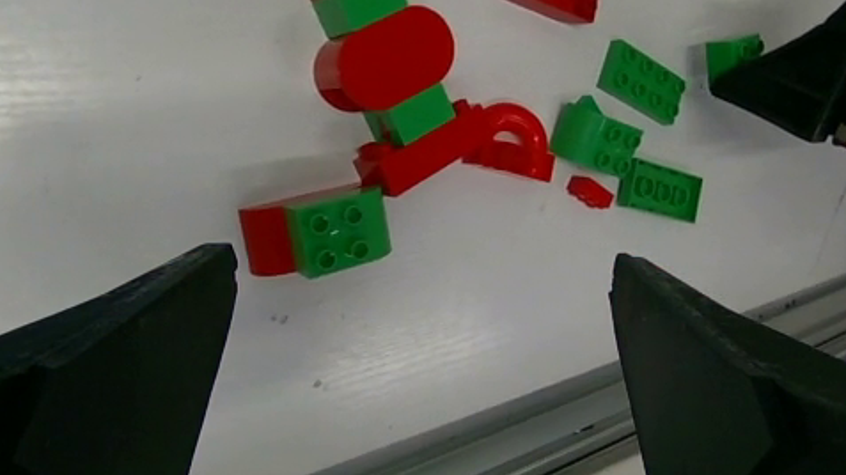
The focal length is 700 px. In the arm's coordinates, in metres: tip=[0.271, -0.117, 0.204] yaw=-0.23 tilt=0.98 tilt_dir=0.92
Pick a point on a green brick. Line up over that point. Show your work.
Green brick: pixel (634, 78)
Where the gripper would land: (211, 215)
Offset right in the image ≈ 0.252 m
Offset up in the image ≈ 0.079 m
Image right, in the arm's axes = (cos(yaw), sin(yaw)) = (cos(-0.23), sin(-0.23)) = (0.974, -0.228)
Image up, in the arm's axes = (-sin(yaw), cos(yaw)) = (0.228, 0.974)
Move = offset right * image right + offset up * image up = 0.252 * (0.974, -0.228) + 0.079 * (0.228, 0.974) = (0.263, 0.019) m
New position = tip + move = (0.271, -0.117) + (0.263, 0.019) = (0.534, -0.098) m
Length of the move = sqrt(0.263^2 + 0.019^2) = 0.264 m
Lined up to begin with (within 0.02 m)? 0.264 >= 0.02, so no
